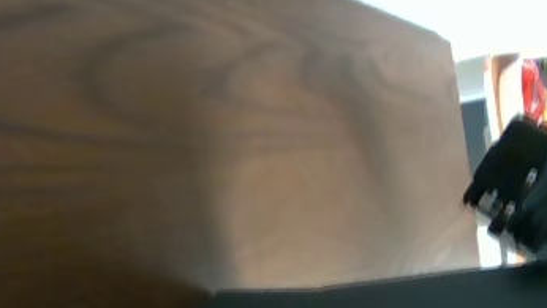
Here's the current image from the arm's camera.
Depth estimate for the spot at pixel <45, 269>, please. Answer: around 253 mm
How far off is the spot at pixel <519, 101> from whoever took this picture? Answer: around 1225 mm
quick q: the spot at pixel <304, 133> under 600 mm from the cam? Return a boolean. Answer: true
Could you estimate how far the spot at pixel <8, 193> is from the camera? Answer: around 245 mm
Estimate the distance between the camera and the spot at pixel <198, 158>. Answer: around 355 mm
What is the distance between the camera and the spot at pixel <233, 30>? Answer: around 410 mm
how far away is the spot at pixel <356, 78> from the camera in this shot Answer: around 590 mm
